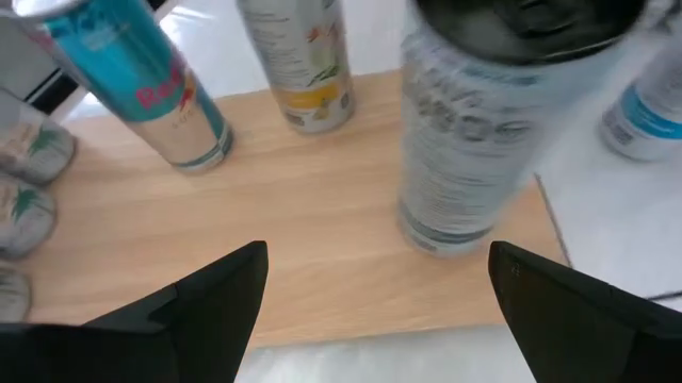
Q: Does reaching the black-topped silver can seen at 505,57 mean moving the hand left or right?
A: Right
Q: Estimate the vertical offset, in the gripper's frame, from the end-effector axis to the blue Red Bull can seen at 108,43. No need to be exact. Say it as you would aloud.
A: Up sixty-eight millimetres
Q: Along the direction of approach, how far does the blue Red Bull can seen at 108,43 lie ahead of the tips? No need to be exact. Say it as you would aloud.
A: Seventy-three millimetres
